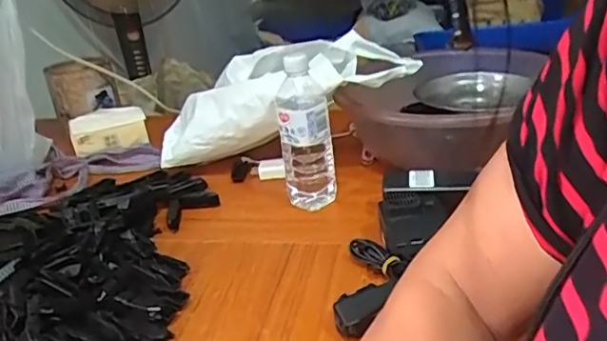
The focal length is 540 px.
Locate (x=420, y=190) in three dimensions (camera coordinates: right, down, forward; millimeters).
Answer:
(143, 24, 657)

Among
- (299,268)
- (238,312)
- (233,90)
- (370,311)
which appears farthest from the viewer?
(233,90)

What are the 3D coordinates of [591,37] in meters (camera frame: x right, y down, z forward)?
(0.127, -0.059, 0.238)

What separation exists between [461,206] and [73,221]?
55.3cm

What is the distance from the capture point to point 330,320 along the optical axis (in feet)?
1.764

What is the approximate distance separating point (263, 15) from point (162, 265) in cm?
179.8

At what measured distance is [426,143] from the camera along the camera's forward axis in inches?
32.97

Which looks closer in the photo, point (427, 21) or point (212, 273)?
point (212, 273)

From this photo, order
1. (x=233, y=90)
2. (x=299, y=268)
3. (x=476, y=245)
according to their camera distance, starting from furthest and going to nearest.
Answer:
(x=233, y=90) > (x=299, y=268) > (x=476, y=245)

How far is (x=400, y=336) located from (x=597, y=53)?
0.187 metres

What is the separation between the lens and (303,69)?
669 millimetres

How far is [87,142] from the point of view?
0.962 meters

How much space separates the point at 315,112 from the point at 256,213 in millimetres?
169

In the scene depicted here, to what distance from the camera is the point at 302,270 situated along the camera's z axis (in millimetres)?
622

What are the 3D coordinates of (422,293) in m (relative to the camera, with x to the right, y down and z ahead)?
(0.074, 0.076, 0.334)

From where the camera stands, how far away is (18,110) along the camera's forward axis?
2.881ft

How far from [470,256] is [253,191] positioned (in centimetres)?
53.0

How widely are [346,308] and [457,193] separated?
0.215 metres

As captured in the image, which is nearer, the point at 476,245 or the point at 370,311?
the point at 476,245

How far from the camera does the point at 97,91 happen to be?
107.2 centimetres

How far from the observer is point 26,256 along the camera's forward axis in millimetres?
634

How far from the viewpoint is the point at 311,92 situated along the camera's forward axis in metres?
0.741

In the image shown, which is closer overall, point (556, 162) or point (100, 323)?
point (556, 162)
